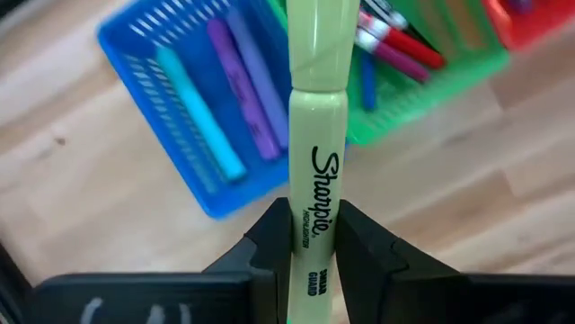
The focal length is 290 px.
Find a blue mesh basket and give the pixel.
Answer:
(154, 82)

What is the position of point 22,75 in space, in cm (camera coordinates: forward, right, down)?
(25.9, -24.0, -8.0)

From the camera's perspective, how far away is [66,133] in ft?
0.869

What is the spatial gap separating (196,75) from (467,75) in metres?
0.203

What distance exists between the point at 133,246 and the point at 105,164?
0.082 metres

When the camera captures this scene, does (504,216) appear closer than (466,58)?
No

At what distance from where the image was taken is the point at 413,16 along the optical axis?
0.744ft

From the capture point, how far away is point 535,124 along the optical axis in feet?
0.781

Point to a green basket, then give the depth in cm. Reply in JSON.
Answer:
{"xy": [431, 85], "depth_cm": 20.5}

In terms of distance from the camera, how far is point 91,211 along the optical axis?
0.903ft

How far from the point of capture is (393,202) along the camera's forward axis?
0.256m

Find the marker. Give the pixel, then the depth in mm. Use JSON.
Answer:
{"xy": [316, 135], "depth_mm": 76}

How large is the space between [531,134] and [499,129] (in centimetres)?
2.6

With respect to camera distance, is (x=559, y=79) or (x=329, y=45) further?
(x=559, y=79)

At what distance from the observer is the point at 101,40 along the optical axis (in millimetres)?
192

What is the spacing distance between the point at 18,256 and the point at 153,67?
241mm

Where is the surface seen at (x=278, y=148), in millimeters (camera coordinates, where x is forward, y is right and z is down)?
(237, -9, -13)

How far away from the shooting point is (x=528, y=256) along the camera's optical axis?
0.838 feet

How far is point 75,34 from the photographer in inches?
9.85

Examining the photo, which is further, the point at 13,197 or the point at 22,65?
the point at 13,197
